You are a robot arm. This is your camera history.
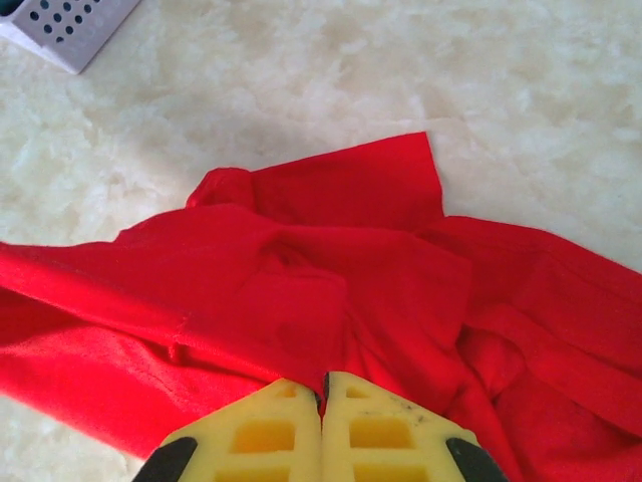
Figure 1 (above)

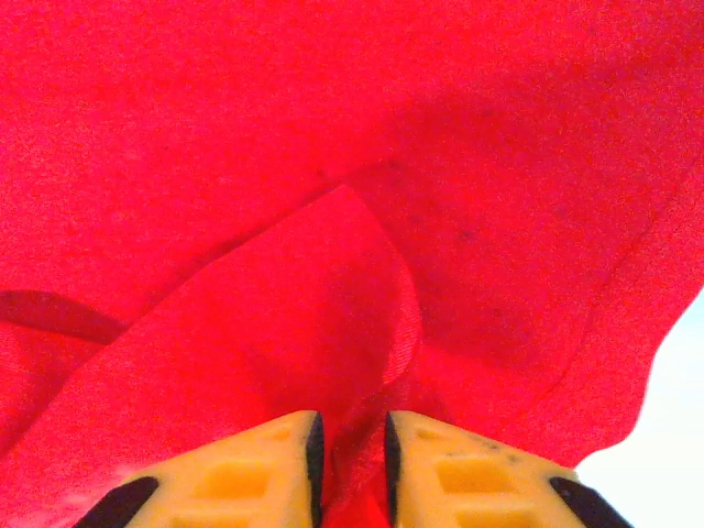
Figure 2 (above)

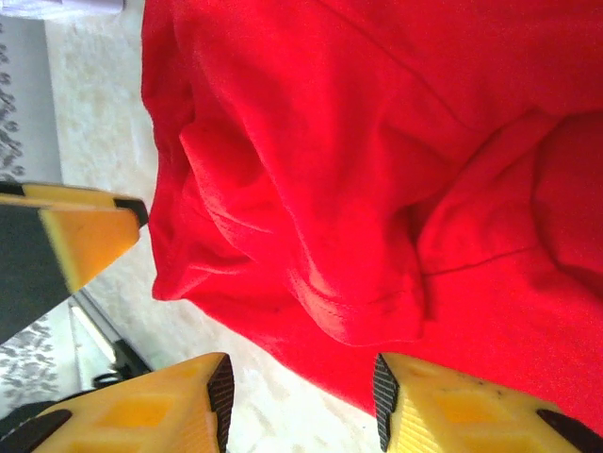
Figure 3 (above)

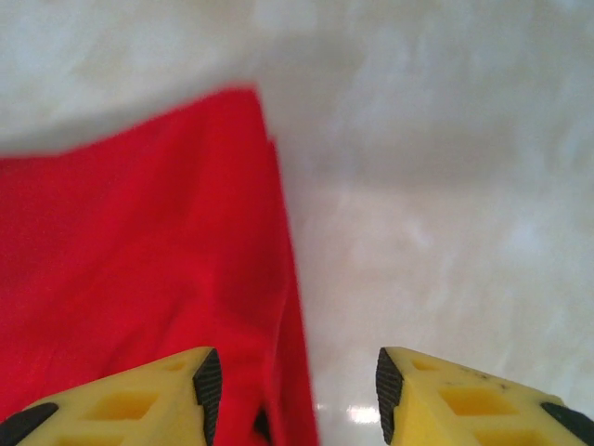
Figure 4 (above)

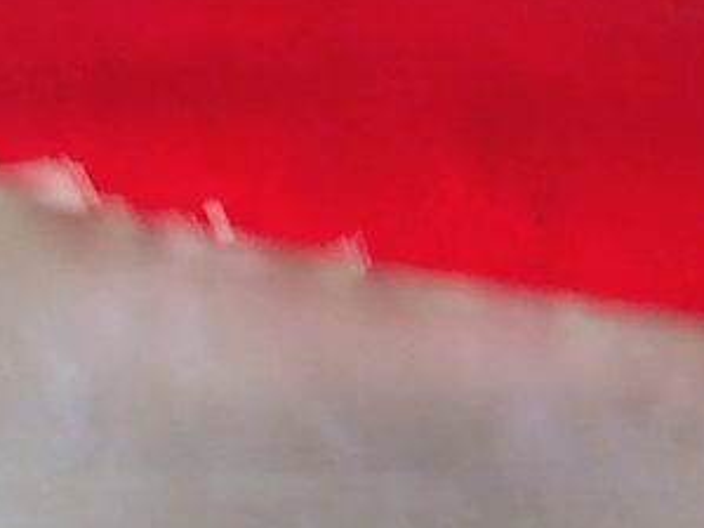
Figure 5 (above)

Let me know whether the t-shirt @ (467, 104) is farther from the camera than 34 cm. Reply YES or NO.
NO
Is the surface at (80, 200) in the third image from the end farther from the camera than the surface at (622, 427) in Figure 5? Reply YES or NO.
NO
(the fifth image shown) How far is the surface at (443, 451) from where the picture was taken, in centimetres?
22.1 cm
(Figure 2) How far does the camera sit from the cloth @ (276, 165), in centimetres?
11.0 cm
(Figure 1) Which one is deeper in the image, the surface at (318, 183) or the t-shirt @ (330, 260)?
the surface at (318, 183)
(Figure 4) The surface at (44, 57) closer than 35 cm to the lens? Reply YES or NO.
YES
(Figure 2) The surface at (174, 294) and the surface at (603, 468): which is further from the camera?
the surface at (603, 468)
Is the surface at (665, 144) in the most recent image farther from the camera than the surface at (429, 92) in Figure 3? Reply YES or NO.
YES
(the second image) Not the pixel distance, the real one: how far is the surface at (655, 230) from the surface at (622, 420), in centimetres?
5.9 cm
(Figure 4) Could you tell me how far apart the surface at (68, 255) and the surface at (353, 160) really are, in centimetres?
13.4 cm
